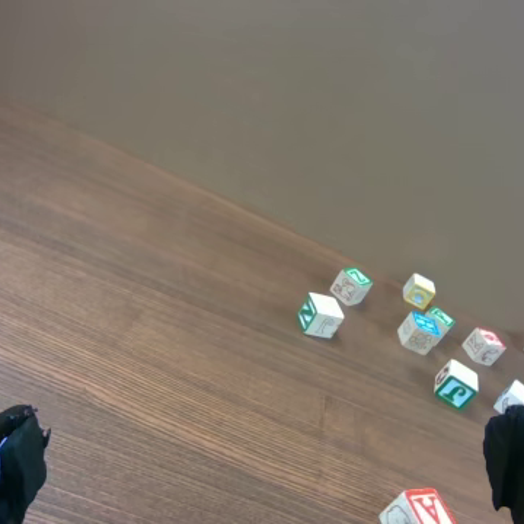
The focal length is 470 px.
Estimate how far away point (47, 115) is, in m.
0.592
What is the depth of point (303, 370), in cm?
39.5
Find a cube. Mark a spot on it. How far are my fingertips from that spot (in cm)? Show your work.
Where the fingertips would meet: at (268, 430), depth ≈ 9.5 cm
Cube: at (319, 315), depth ≈ 43.0 cm
Ahead = object depth - fingertip depth = 43.0 - 9.5 = 33.5 cm
Right of the fingertips ≈ 4.3 cm
Down from the fingertips ≈ 1.3 cm
Total distance = sqrt(ahead^2 + right^2 + down^2) = sqrt(33.5^2 + 4.3^2 + 1.3^2) = 33.8 cm
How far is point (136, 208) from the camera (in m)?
0.495
